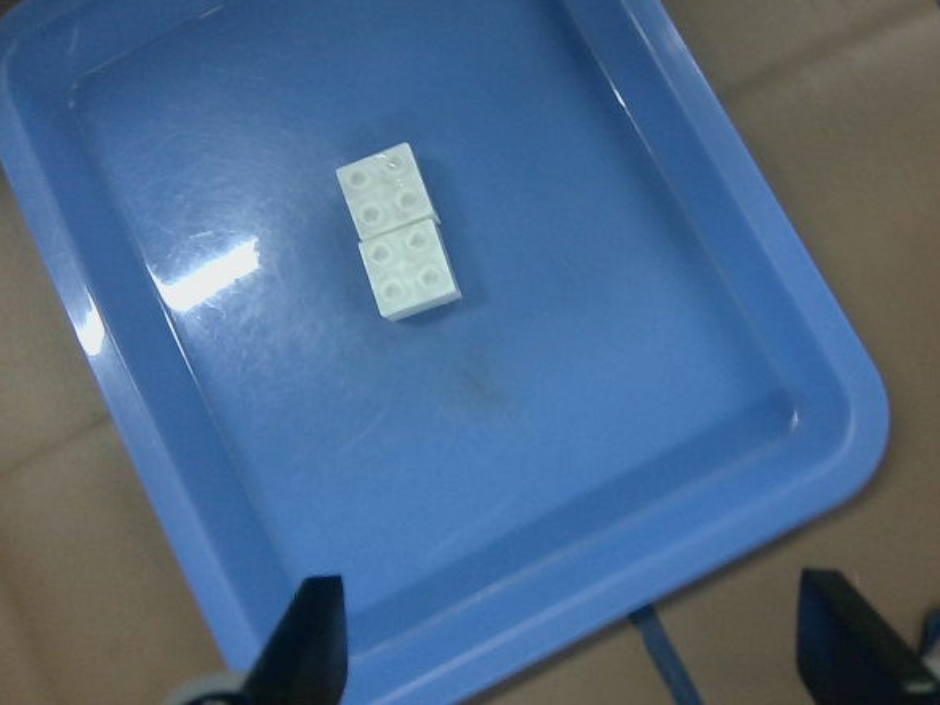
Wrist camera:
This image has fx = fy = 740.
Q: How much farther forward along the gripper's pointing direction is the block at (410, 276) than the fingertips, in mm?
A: 147
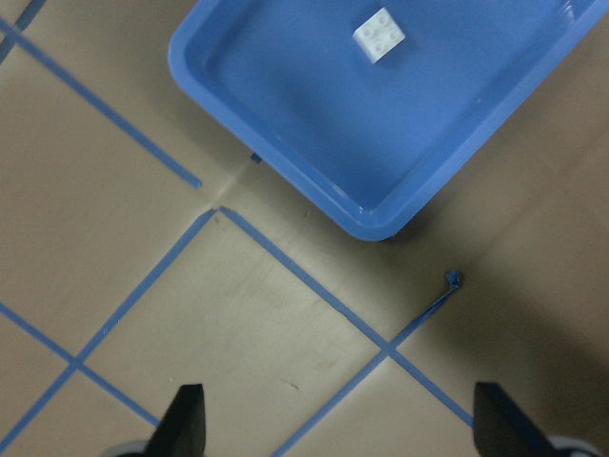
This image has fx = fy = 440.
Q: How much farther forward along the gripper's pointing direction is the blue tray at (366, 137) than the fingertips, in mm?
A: 294
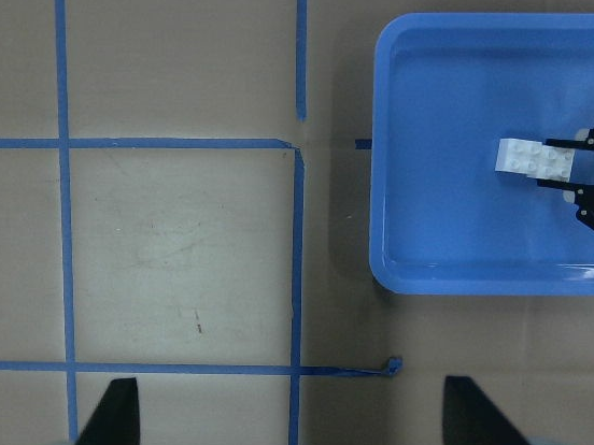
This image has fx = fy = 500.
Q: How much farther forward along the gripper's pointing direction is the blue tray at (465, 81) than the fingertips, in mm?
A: 352
